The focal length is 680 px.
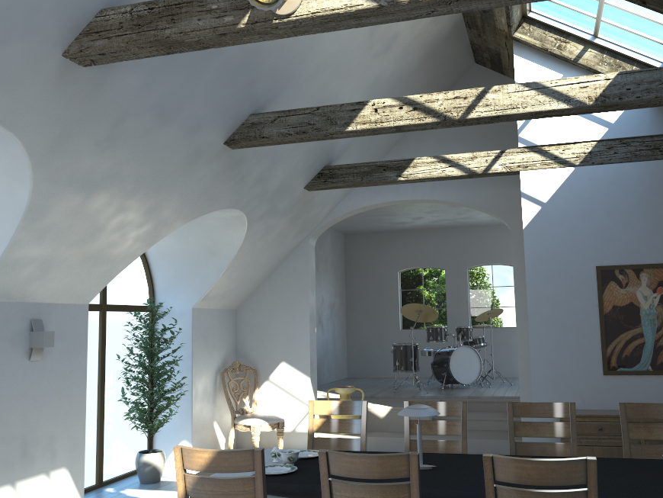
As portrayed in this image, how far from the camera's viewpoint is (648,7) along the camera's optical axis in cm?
496

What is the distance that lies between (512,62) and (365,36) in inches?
96.3

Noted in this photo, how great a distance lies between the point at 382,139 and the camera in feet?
26.7

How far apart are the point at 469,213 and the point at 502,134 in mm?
3663

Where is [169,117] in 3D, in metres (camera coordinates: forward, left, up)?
(4.90, 1.16, 0.95)

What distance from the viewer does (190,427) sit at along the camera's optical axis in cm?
776

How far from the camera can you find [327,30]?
350 centimetres

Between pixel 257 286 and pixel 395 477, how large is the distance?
6.05 meters

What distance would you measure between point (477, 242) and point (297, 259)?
5535 mm

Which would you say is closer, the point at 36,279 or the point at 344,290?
the point at 36,279

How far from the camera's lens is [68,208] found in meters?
4.88

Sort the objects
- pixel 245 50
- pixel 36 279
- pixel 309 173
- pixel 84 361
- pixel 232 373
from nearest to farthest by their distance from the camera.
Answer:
1. pixel 245 50
2. pixel 36 279
3. pixel 84 361
4. pixel 309 173
5. pixel 232 373

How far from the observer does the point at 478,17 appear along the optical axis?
6.90 m

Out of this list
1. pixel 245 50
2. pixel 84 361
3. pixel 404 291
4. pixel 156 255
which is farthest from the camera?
pixel 404 291

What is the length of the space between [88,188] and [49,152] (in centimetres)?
58

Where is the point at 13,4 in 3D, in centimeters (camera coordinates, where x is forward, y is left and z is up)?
(336, 156, 120)

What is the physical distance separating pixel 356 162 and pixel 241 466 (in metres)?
5.33

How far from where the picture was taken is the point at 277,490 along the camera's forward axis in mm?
3599

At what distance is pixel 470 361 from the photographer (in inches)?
429

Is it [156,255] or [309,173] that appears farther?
[156,255]

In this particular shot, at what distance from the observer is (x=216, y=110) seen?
5.25 metres

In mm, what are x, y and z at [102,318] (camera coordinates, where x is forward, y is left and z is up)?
(7125, 2381, -721)

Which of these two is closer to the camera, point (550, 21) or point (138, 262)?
point (550, 21)
